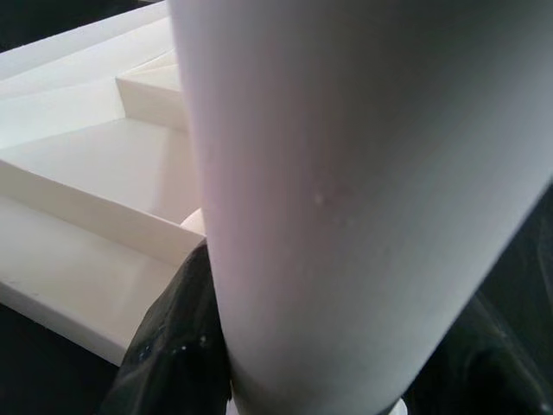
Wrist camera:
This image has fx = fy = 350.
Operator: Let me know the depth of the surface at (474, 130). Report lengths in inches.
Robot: 1.7 inches.
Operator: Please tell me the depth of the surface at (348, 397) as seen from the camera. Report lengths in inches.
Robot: 2.3 inches.
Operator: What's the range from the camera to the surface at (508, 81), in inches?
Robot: 1.6 inches.
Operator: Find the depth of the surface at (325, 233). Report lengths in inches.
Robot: 2.1 inches.
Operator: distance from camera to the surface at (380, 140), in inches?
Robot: 1.8 inches.
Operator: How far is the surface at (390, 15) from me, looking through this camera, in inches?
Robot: 1.5 inches.
